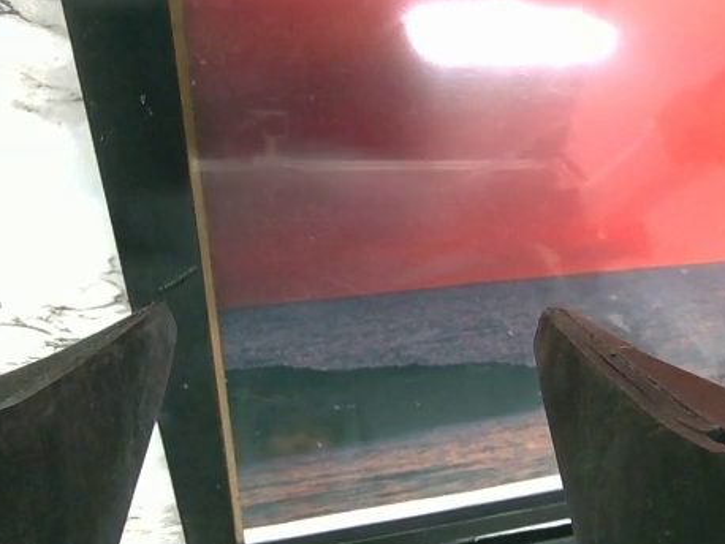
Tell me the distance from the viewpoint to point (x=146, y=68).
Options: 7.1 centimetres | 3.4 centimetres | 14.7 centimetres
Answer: 14.7 centimetres
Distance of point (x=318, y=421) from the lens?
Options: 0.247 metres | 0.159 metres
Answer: 0.247 metres
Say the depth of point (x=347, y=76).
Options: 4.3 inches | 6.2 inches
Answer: 6.2 inches
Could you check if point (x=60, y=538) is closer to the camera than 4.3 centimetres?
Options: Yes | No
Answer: No
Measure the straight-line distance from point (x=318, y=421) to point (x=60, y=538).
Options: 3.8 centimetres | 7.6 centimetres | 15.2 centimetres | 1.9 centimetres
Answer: 15.2 centimetres
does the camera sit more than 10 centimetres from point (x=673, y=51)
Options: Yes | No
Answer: Yes
